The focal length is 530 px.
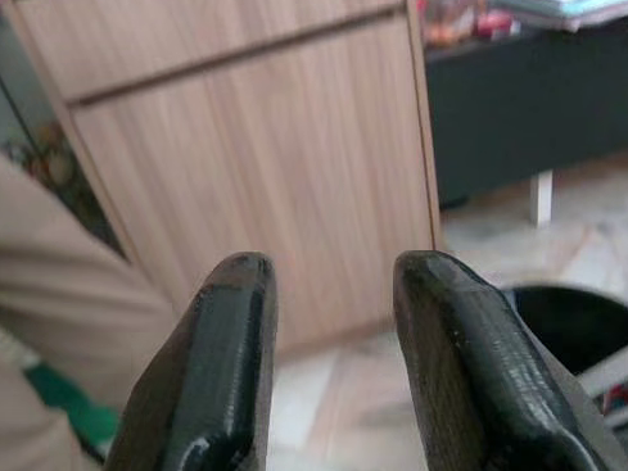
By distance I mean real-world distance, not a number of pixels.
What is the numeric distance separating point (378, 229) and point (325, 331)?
247 millimetres

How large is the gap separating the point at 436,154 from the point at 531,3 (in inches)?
13.55

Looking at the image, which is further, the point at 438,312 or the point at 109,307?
the point at 109,307

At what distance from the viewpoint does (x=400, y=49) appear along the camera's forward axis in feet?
2.651

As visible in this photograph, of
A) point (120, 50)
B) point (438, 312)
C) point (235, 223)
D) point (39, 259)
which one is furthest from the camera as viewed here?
point (235, 223)

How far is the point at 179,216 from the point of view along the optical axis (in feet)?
2.835

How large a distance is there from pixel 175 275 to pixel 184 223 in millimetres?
103

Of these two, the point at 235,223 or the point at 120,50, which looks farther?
the point at 235,223

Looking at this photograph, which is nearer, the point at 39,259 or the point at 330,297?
the point at 39,259

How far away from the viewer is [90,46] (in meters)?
0.701

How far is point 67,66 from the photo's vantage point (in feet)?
2.318

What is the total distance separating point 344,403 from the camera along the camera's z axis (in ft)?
3.479

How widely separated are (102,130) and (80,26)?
0.146 metres

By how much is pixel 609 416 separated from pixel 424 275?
0.732 metres

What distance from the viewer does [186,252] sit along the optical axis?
901 mm

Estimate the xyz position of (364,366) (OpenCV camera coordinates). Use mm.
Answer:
(106, 280, 1134)

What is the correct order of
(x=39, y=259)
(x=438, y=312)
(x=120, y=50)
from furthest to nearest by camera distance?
1. (x=120, y=50)
2. (x=39, y=259)
3. (x=438, y=312)

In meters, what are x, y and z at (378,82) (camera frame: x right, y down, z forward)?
(0.100, -0.241, 0.828)

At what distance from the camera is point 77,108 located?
74.0 cm

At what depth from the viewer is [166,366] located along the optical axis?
0.067 meters

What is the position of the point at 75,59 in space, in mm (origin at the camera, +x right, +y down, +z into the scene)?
(-326, -240, 704)

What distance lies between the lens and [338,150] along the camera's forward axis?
2.857 ft

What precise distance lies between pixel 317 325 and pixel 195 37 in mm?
586
